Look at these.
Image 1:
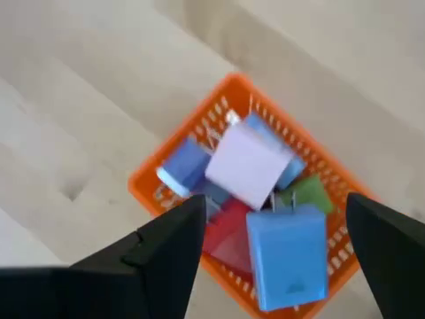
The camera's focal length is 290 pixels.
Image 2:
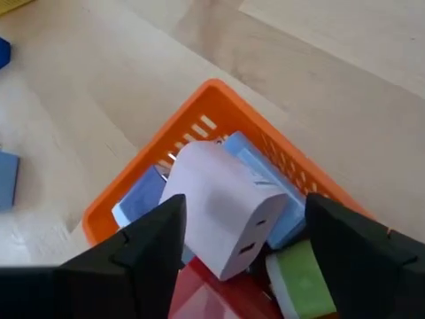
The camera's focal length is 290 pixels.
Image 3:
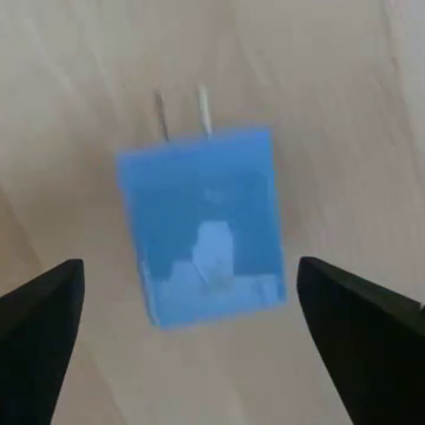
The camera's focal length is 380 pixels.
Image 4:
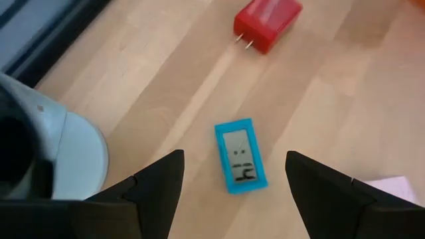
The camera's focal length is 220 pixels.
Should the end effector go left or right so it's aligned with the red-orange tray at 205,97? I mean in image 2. Easy: left.
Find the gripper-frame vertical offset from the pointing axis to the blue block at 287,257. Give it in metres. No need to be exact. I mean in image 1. Jog 0.06 meters down.
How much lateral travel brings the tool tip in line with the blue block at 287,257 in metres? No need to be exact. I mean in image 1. Roughly 0.01 meters right for the blue block at 287,257.
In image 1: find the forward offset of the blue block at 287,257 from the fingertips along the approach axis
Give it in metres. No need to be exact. I'd say 0.04 meters.
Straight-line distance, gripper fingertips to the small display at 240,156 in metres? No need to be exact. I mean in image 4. Looks like 0.09 meters.
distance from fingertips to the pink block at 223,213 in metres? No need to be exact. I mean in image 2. roughly 0.01 meters
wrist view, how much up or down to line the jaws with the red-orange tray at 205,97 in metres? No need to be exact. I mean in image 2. Should be 0.03 meters up.
